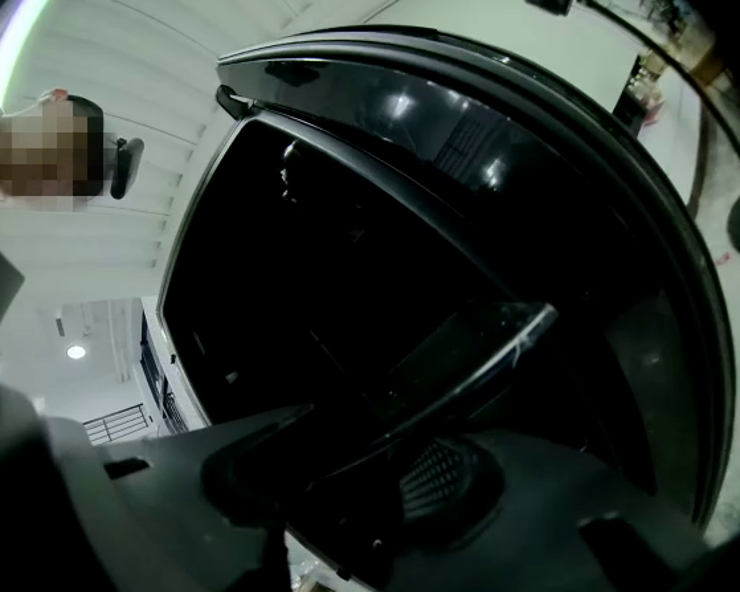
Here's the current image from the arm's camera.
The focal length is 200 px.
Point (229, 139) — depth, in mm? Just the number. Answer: 168
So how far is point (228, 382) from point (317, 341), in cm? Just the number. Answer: 23.7
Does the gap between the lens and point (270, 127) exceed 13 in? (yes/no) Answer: no
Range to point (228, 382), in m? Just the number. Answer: 0.236
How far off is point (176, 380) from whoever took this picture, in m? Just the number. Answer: 1.635
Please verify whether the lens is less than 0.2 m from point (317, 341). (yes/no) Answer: no
